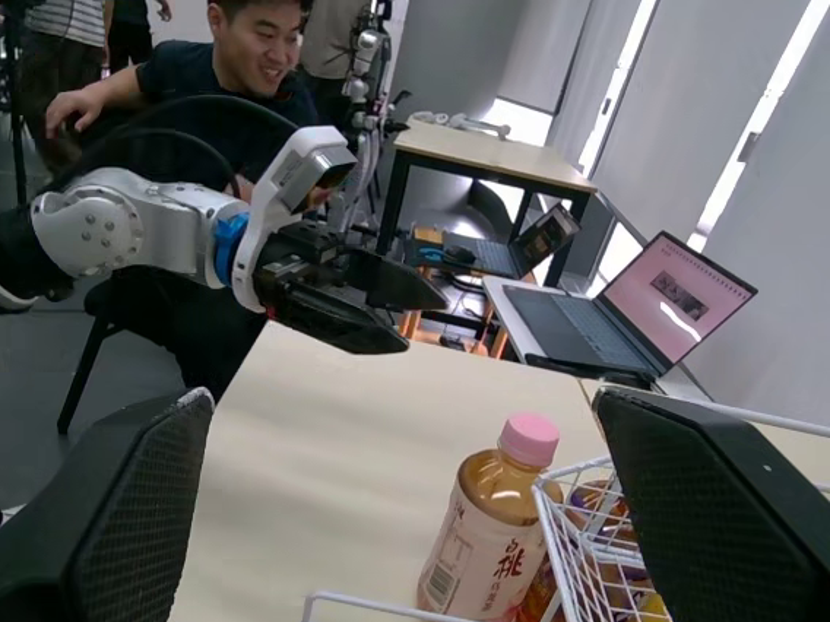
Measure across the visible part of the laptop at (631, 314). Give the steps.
Real span ≈ 34.5 cm
Edges: (543, 347), (735, 277)
Span in the image = √((735 - 543)² + (347 - 277)²) = 204 px
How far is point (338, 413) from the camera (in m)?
0.544
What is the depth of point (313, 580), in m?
0.378
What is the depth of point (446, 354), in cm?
69.2
